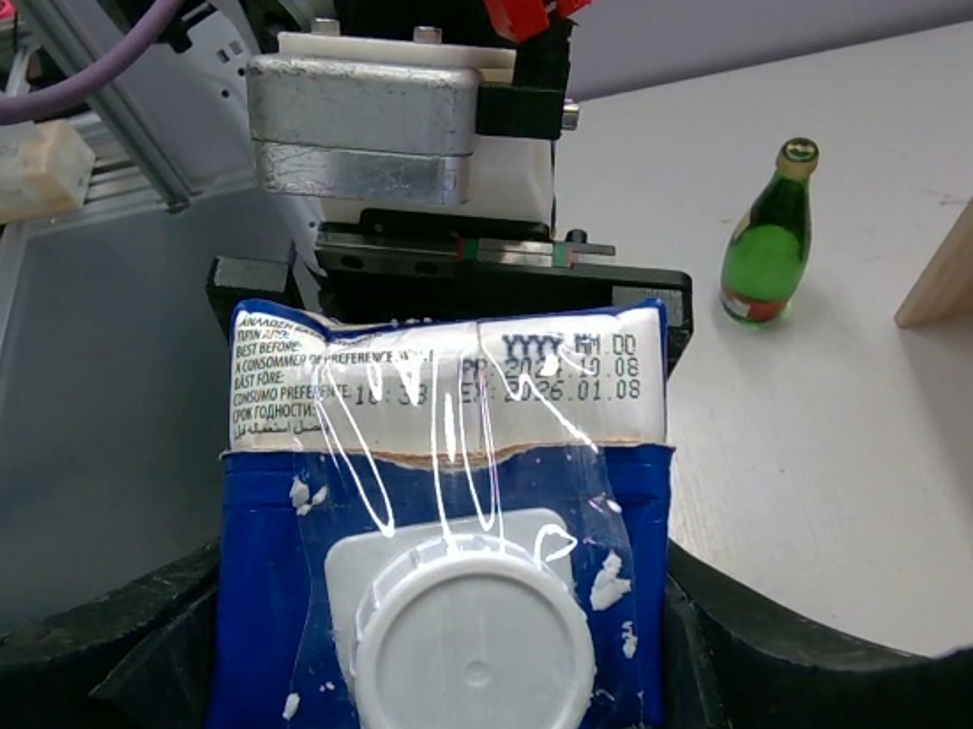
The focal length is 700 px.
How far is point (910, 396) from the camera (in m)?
0.602
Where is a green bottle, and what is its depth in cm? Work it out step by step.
Location: (767, 255)
Edges: (742, 219), (809, 242)
Size in pixels = √((809 − 742)² + (242 − 219)²) = 71 px
Real size ≈ 5.7 cm
Distance = focal length × real size ÷ size in pixels = 700 × 5.7 ÷ 71 = 56.2 cm
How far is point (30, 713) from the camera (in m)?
0.057
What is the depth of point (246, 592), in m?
0.094
